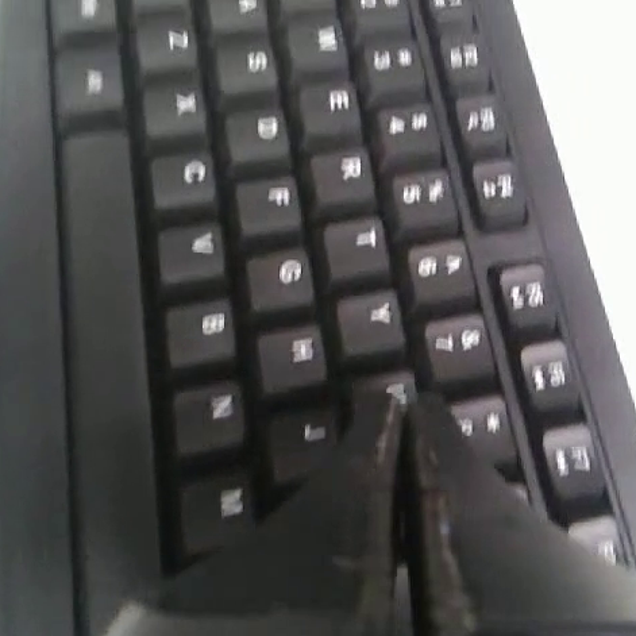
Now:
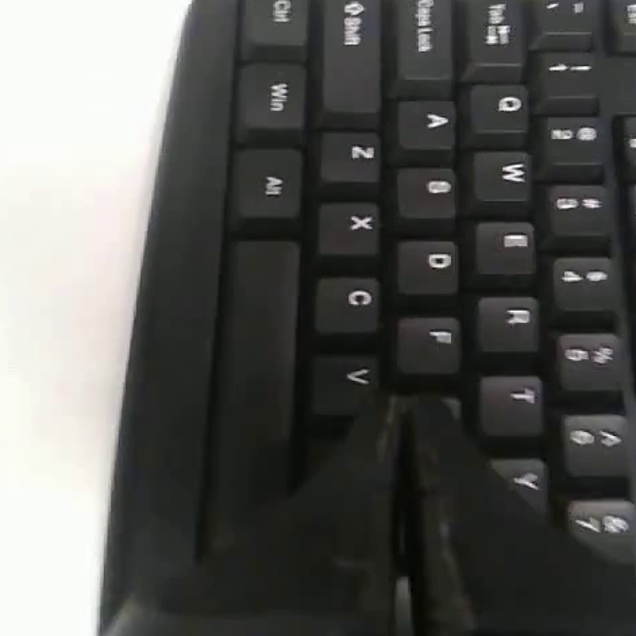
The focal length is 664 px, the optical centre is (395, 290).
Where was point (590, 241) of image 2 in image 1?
[408, 91]
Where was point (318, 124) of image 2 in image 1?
[133, 22]
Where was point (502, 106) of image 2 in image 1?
out of view
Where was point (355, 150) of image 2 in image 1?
[172, 38]
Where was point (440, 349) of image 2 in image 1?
[278, 205]
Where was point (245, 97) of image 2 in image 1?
[57, 7]
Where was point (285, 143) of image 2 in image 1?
[103, 43]
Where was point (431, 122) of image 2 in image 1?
[243, 5]
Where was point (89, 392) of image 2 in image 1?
out of view
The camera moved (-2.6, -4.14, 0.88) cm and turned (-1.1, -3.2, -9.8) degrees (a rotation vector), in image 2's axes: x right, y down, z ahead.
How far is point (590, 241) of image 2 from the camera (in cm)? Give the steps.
Match in image 1: (408, 91)
Lens distortion: small
With the camera's turn undone = (408, 91) rotated by (1.1, 3.2, 9.8) degrees = (480, 85)
Disparity in y = 85 - 241 = -156 px
Pixels from centre = 85 - 290 = -205 px
Depth = (focal length * move down - pixels from centre * move ahead) / disparity = (664 * (-4.14) - (-205) * 0.88) / (-156) = (-2748.96 - (-180.4)) / (-156) = -2568.56 / (-156) = 16.5 cm
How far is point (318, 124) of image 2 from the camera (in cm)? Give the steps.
Match in image 1: (133, 22)
Lens distortion: small
With the camera's turn undone = (133, 22) rotated by (1.1, 3.2, 9.8) degrees = (222, -25)
Disparity in y = -25 - 124 = -149 px
Pixels from centre = -25 - 290 = -315 px
Depth = (focal length * move down - pixels from centre * move ahead) / disparity = (664 * (-4.14) - (-315) * 0.88) / (-149) = (-2748.96 - (-277.2)) / (-149) = -2471.76 / (-149) = 16.6 cm
